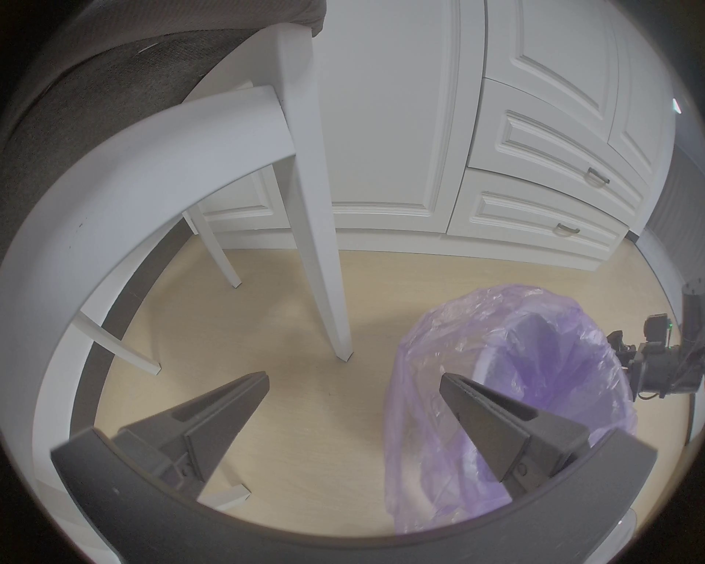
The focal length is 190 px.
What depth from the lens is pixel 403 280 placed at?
47.6cm

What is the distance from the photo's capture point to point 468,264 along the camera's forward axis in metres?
0.500

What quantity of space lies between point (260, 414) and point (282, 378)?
0.269 feet

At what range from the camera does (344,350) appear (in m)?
0.307

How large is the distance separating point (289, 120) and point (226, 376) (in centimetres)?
45.0

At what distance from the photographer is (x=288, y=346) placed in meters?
0.376

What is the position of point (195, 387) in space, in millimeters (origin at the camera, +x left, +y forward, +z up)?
(347, 310, -235)

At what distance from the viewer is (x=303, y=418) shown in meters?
0.284

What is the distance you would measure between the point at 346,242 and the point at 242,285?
12.60 inches

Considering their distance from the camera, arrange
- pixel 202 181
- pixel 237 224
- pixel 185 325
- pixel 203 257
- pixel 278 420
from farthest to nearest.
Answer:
pixel 203 257, pixel 237 224, pixel 185 325, pixel 278 420, pixel 202 181

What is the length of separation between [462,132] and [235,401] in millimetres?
468

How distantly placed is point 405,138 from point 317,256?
0.326m

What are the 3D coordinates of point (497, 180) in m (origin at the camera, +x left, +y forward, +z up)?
(-0.321, 0.324, 0.225)

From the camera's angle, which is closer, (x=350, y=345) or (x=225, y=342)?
(x=350, y=345)

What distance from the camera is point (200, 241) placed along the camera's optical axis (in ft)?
2.178

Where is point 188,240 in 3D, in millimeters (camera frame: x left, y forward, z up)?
(734, 677, 187)

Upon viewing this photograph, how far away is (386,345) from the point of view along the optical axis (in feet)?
1.211

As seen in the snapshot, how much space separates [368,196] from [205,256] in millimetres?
615

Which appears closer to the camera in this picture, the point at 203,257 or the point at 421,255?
the point at 421,255

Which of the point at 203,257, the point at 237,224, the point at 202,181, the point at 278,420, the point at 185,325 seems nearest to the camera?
the point at 202,181

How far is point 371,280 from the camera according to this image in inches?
18.95

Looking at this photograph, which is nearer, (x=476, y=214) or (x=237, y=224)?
(x=476, y=214)

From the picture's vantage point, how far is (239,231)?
535 mm
